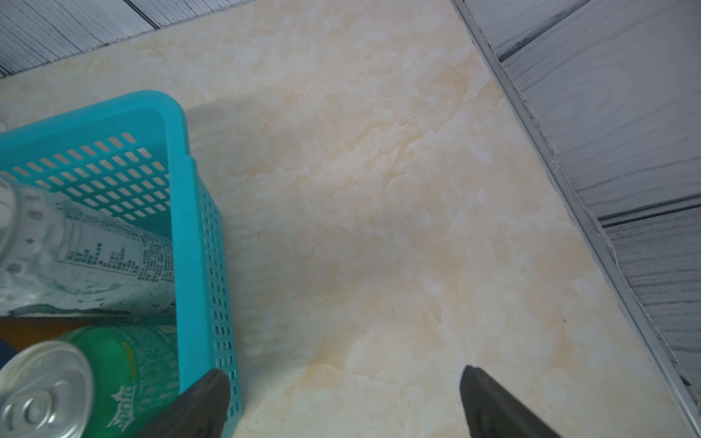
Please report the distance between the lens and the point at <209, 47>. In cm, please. 32.1 centimeters
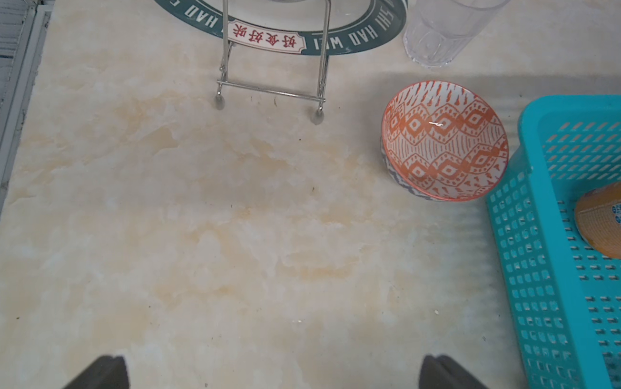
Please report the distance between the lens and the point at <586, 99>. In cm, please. 28.5 centimeters
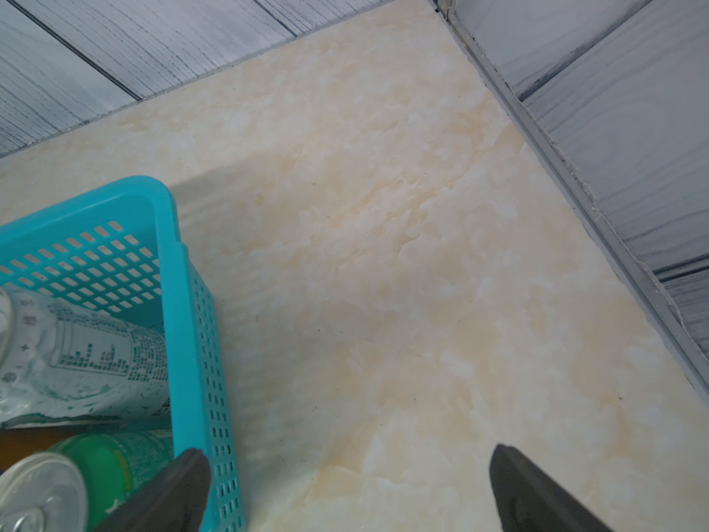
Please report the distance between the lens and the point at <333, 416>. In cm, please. 21.9 centimeters
